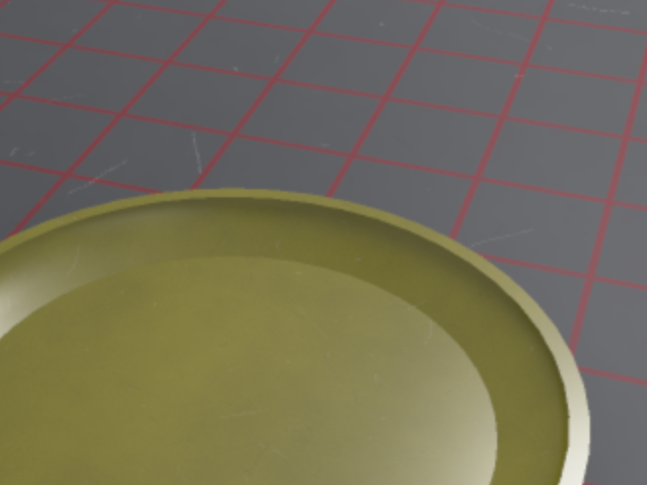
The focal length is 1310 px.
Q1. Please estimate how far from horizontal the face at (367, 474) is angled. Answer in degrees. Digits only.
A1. 0

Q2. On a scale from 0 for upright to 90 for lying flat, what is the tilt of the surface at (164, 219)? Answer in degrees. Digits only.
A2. 54

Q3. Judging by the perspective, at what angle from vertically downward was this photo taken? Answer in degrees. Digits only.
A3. 55

